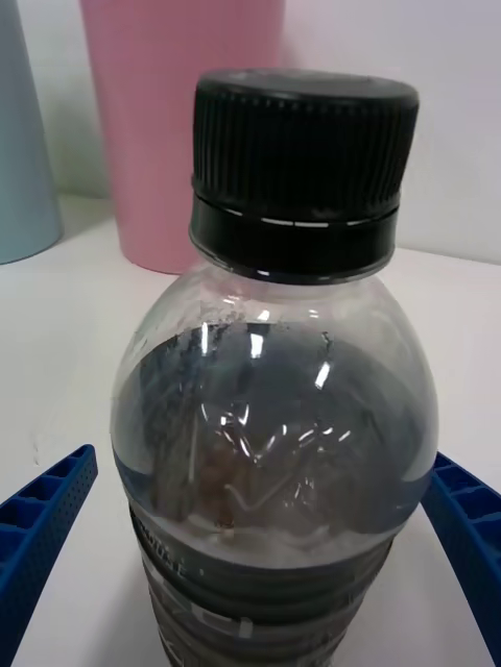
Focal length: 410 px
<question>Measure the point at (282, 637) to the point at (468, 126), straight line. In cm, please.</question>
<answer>43.9cm</answer>
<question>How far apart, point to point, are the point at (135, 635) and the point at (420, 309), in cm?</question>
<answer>30.7cm</answer>
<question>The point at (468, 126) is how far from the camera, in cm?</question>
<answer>37.9cm</answer>
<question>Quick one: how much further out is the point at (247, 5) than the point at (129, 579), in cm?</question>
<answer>10.1cm</answer>
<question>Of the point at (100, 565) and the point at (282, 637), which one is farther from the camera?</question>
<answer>The point at (100, 565)</answer>
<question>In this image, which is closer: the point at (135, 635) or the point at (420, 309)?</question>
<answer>The point at (135, 635)</answer>
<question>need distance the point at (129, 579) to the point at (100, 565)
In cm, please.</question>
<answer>1.5cm</answer>
